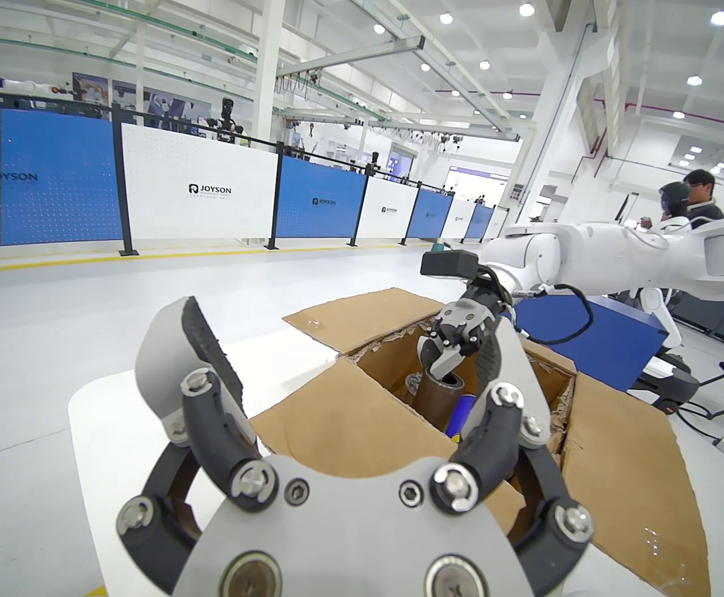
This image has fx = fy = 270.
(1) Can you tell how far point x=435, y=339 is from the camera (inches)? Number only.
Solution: 16.2
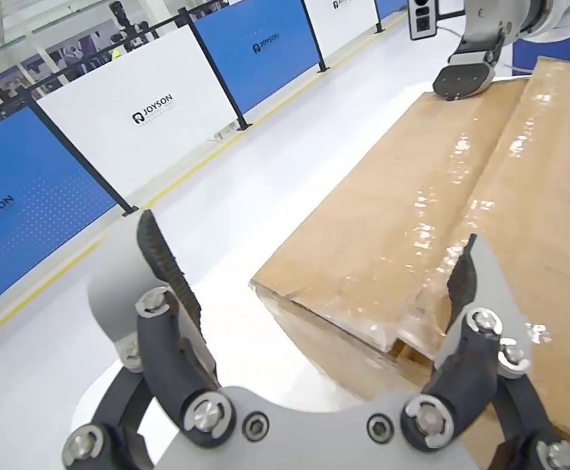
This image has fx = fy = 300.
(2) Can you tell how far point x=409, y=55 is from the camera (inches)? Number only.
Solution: 118.6
